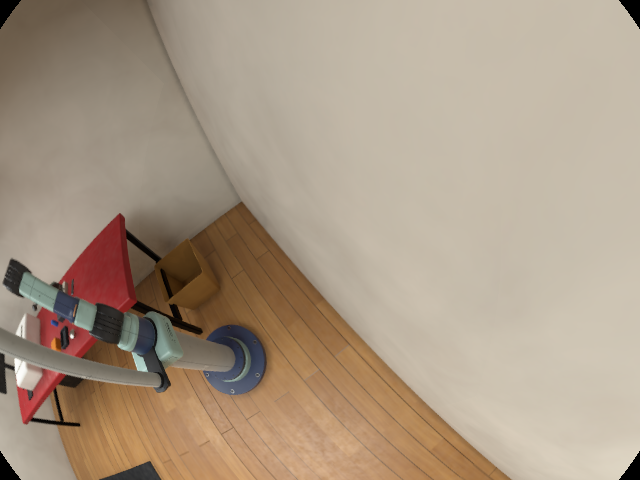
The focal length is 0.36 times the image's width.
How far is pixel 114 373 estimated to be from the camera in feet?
1.239

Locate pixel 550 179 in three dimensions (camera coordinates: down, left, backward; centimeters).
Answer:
(-4.1, -15.7, -9.7)

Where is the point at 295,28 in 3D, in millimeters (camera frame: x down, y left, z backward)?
(-244, 28, -187)

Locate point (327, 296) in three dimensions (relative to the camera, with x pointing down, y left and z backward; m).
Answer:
(0.329, -0.044, -1.319)

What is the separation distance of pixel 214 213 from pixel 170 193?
0.484 m

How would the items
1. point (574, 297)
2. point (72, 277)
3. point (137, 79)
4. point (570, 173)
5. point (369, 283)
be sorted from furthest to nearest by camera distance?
point (72, 277), point (137, 79), point (369, 283), point (574, 297), point (570, 173)

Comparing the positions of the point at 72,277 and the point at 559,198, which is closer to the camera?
the point at 559,198

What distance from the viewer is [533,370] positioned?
188 millimetres

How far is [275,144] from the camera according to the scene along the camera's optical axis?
0.478 m

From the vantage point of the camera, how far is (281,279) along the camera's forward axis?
1589mm

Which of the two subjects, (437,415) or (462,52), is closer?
(462,52)

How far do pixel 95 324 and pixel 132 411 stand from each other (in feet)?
5.188

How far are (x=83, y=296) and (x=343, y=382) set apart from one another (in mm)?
1659

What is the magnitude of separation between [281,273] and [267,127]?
1.269 meters

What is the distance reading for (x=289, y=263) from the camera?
1648mm

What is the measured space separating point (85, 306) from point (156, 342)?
0.302 m

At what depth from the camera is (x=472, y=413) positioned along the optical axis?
0.487m

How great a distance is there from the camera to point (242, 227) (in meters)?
1.877

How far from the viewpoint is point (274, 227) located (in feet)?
4.284

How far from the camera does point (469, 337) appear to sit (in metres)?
0.301

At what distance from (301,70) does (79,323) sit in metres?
0.862

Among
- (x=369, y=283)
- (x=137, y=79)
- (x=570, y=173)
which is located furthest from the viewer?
(x=137, y=79)
